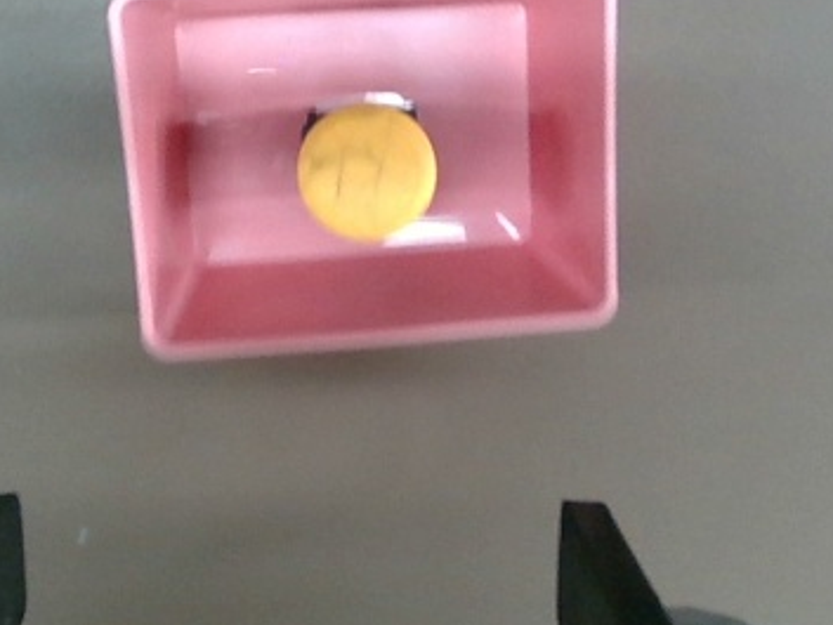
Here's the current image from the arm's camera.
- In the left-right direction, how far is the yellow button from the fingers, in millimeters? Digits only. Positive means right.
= +14
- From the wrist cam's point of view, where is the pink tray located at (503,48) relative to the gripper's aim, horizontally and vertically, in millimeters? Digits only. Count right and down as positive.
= [+64, -92]
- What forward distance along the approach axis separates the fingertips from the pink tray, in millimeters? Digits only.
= 177
